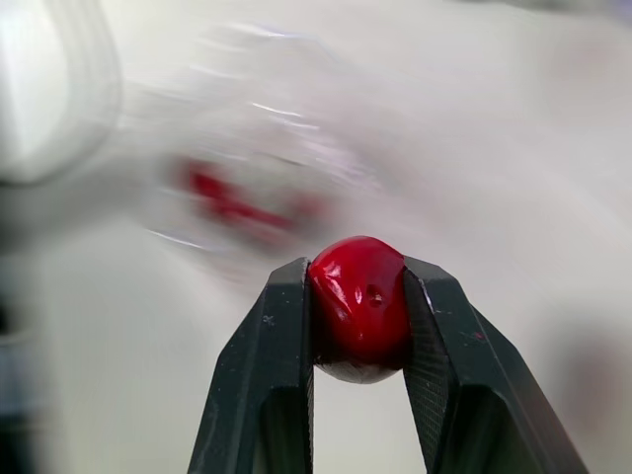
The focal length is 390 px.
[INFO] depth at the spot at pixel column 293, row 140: 32.3 cm
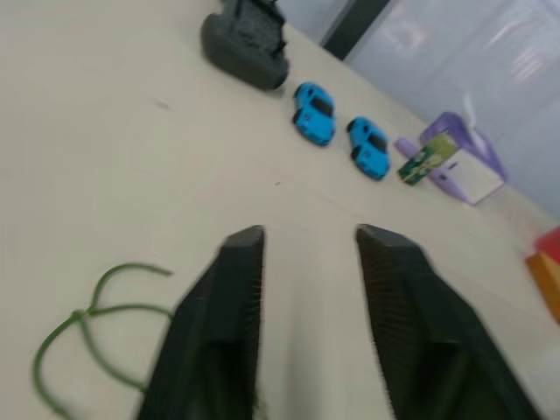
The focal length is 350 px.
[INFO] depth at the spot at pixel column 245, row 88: 32.6 cm
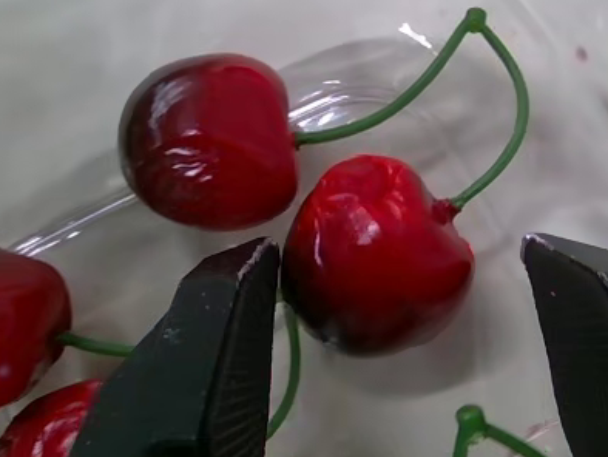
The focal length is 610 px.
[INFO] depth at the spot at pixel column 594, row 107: 11.0 cm
